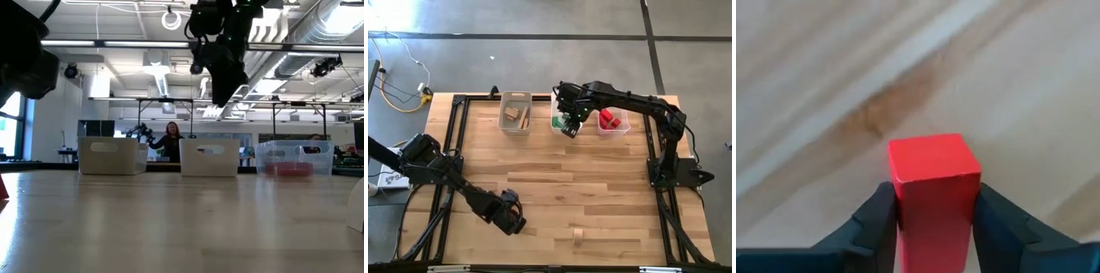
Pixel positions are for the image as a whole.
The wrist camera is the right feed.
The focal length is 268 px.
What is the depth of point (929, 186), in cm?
8.9
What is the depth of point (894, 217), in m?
0.090
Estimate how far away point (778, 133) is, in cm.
10.3
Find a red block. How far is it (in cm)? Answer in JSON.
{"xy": [933, 166], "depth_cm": 9.2}
